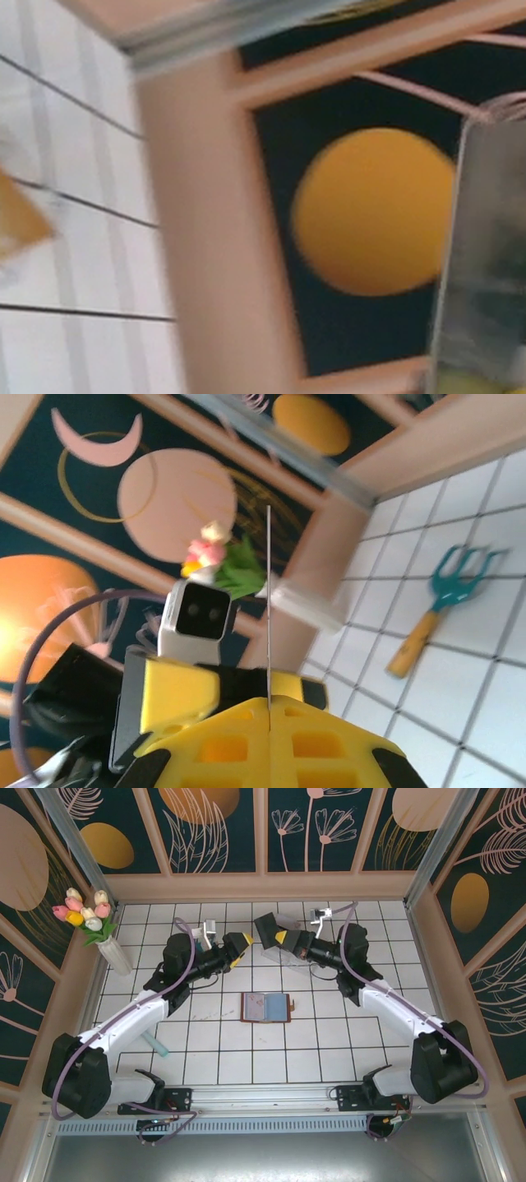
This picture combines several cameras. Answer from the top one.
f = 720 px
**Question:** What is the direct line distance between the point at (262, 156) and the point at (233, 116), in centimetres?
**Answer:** That's roughly 5.9 centimetres.

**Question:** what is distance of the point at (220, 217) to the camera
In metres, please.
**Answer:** It's roughly 0.809 metres from the lens.

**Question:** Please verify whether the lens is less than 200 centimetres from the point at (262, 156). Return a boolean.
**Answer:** true

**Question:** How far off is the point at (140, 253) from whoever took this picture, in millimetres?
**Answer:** Somewhere near 708 millimetres.

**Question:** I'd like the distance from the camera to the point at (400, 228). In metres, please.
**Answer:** 0.756 metres from the camera.

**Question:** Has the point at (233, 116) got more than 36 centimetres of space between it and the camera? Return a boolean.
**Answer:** true

